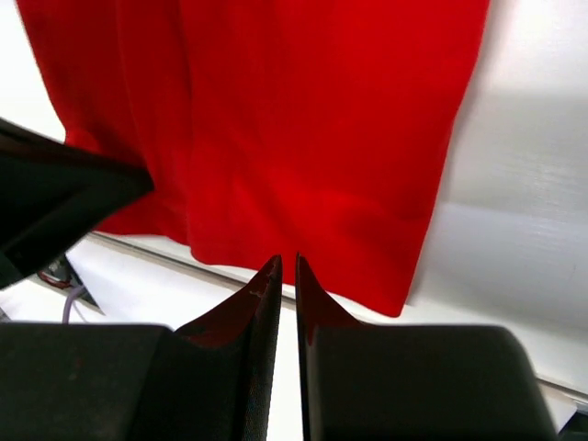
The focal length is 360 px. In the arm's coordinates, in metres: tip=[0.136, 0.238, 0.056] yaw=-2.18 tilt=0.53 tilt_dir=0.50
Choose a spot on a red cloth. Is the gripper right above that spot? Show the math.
Red cloth: pixel (287, 123)
Where the gripper would land: (329, 210)
Offset right in the picture ≈ -0.022 m
Offset up in the picture ≈ 0.042 m
Picture right, in the arm's axes = (cos(yaw), sin(yaw)) = (cos(-2.18), sin(-2.18)) = (-0.572, -0.820)
Picture up, in the arm's axes = (-sin(yaw), cos(yaw)) = (0.820, -0.572)
Move = offset right · picture right + offset up · picture up = -0.022 · (-0.572, -0.820) + 0.042 · (0.820, -0.572) = (0.047, -0.006) m
New position = tip + move = (0.136, 0.238) + (0.047, -0.006) = (0.183, 0.232) m
Distance to move = √(0.047² + (-0.006)²) = 0.047 m
Lined up (within 0.02 m)? 0.047 ≥ 0.02, so no
